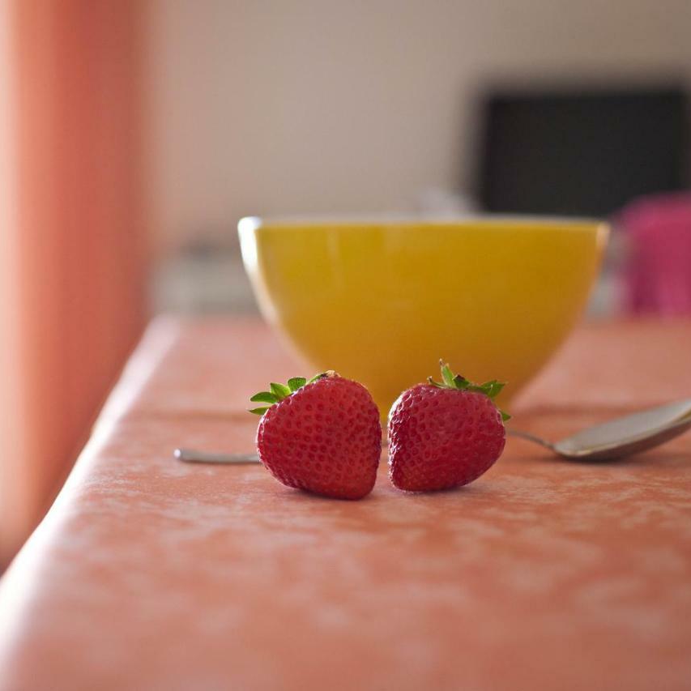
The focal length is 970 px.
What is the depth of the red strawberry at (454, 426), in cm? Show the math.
Edge pixels: (441, 361), (441, 491)
True size ~ 5.4 cm
Size in pixels = 491 - 361 = 130 px
Distance from the camera = focal length * true size / size in pixels = 970 * 5.4 / 130 = 40.3 cm
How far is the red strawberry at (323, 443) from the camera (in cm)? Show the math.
Edge pixels: (255, 437), (382, 437)
True size ~ 5.2 cm
Size in pixels = 382 - 255 = 127 px
Distance from the camera = focal length * true size / size in pixels = 970 * 5.2 / 127 = 39.7 cm
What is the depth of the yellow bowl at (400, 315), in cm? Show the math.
Edge pixels: (239, 246), (605, 246)
True size ~ 22.3 cm
Size in pixels = 605 - 239 = 366 px
Distance from the camera = focal length * true size / size in pixels = 970 * 22.3 / 366 = 59.1 cm
